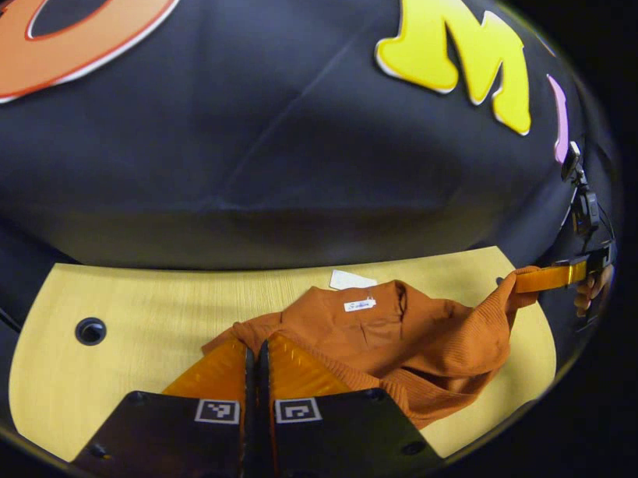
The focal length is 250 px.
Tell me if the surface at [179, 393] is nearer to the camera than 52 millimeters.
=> No.
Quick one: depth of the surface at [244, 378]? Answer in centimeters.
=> Approximately 8.8 centimeters.
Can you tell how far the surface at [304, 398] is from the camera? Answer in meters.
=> Approximately 0.073 meters.
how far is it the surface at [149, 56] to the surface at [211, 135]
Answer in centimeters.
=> Approximately 9.1 centimeters.
